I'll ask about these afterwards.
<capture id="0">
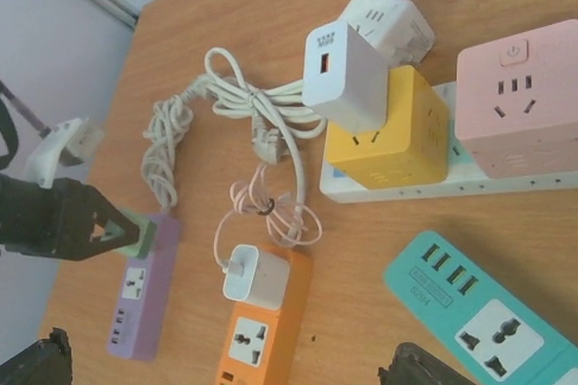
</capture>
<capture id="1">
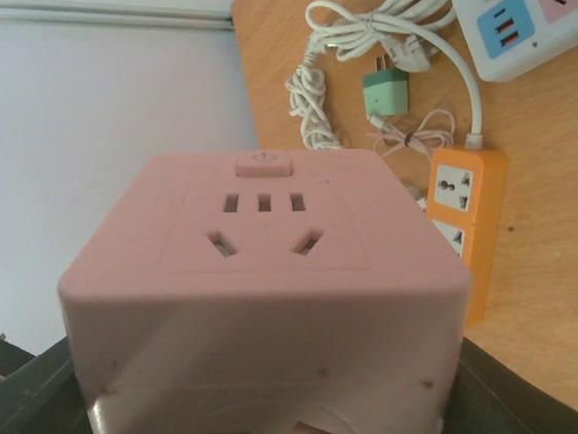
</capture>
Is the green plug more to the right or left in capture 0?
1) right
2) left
2
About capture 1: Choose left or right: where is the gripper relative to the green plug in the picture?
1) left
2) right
1
